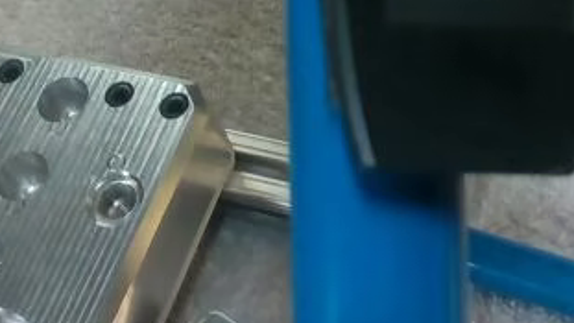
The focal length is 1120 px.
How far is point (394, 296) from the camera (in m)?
0.094
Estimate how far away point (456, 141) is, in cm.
10.1
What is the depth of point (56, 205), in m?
0.369
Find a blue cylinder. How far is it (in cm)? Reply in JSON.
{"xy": [379, 272], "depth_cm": 9.4}
